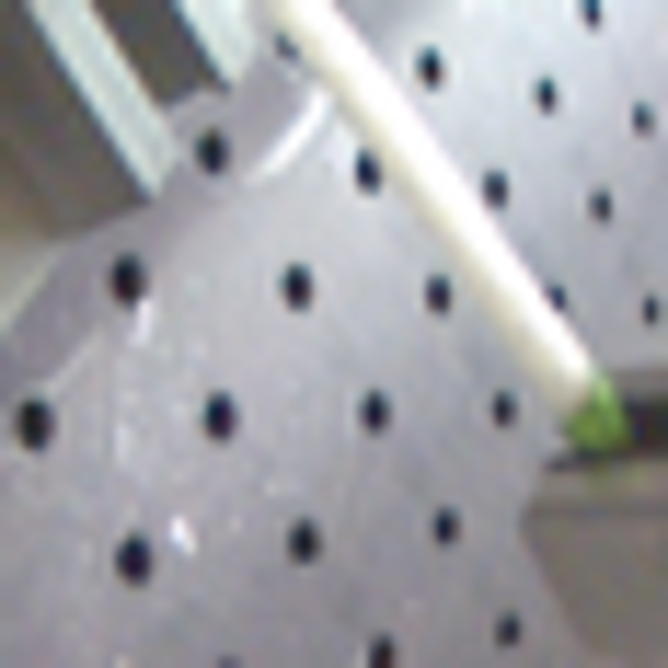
**Question:** Depth to the fixture at 63,74, please. No need to be exact.
**Answer:** 7 in

**Question:** In the actual world, point 155,604 is how far from the fixture at 63,74? No need to be exact.
**Answer:** 3 in

**Question:** How far off is point 512,143 from whoever took this picture? No need to be exact.
**Answer:** 10 in

**Question:** Give the depth of point 351,282 relative to the camera. No need to be exact.
**Answer:** 9 in

**Question:** Say the depth of point 155,604. No need to be exact.
**Answer:** 8 in

